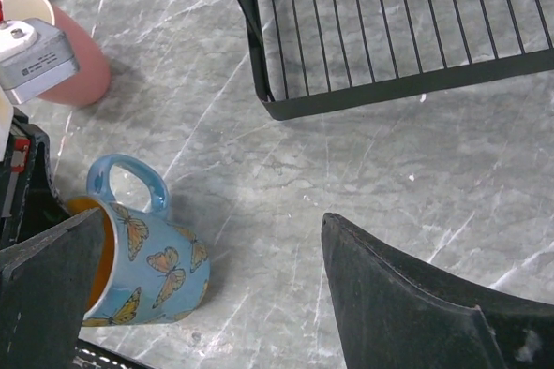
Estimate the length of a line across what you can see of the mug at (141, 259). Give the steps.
Actual size ~ 13.4 cm
Edge pixels: (127, 156), (150, 323)
Size in the image = sqrt((150 - 127)**2 + (323 - 156)**2) = 169 px
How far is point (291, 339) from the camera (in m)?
0.335
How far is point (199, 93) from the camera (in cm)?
39.4
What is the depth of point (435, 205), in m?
0.319
